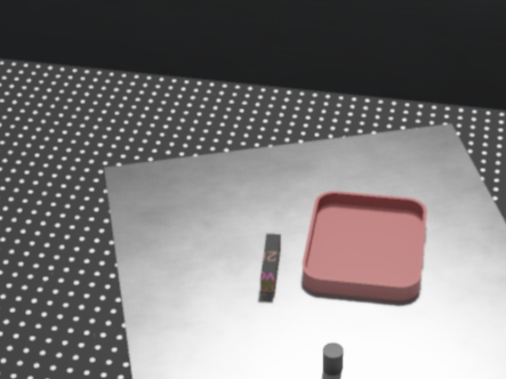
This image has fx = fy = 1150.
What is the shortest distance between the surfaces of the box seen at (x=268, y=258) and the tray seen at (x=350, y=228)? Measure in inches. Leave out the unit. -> 0.9
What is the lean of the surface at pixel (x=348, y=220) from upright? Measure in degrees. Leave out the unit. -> 90
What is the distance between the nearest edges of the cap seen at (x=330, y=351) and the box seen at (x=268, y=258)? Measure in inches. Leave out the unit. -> 3.8
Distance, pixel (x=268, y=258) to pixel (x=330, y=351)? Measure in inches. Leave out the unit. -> 5.4
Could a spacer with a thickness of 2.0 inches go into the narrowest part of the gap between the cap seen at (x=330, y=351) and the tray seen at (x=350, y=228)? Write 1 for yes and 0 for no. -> 1
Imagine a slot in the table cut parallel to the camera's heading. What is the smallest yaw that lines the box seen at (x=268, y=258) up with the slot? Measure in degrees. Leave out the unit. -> 7
